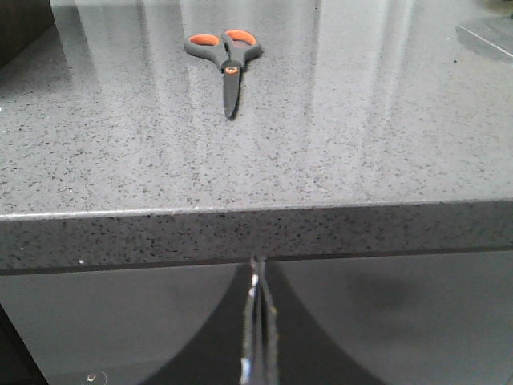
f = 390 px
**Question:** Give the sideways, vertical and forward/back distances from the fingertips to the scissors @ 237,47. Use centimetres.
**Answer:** 1.8 to the left / 6.0 up / 32.7 forward

